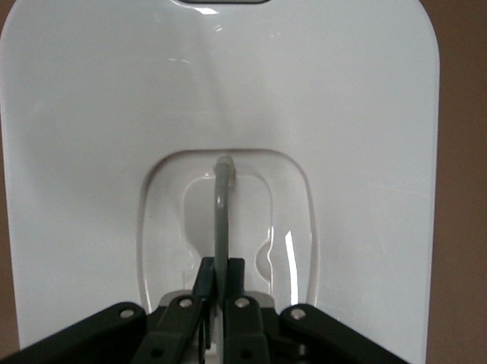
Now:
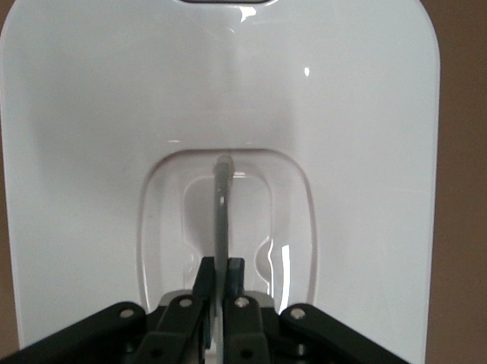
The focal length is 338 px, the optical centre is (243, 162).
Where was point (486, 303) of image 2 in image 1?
[458, 347]
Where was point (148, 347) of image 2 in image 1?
on the gripper
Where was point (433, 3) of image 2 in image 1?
hidden
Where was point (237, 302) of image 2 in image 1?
on the gripper
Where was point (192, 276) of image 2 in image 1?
moved
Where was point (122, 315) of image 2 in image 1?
on the gripper
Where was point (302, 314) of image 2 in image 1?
on the gripper
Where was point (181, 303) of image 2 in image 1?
on the gripper
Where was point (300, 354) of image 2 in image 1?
on the gripper
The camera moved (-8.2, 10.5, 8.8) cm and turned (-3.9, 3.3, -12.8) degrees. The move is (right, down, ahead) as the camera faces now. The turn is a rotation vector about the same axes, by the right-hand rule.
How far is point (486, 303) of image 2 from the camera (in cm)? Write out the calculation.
Same point in image 1: (458, 347)
Lens distortion: small
Corrected for the turn = (458, 347) rotated by (3.9, -3.3, 12.8) degrees = (384, 351)
Parallax in x = 384 - 486 = -102 px
Pixels from centre = 384 - 243 = 141 px
Depth = (focal length · move right - pixels from centre · move ahead) / parallax = (338 · (-8.2) - 141 · 8.8) / (-102) = (-2771.6 - 1240.8) / (-102) = -4012.4 / (-102) = 39.3 cm
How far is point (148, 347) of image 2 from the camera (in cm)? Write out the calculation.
Same point in image 1: it moves with the camera, so can't triangulate
Depth ≈ 8.9 cm
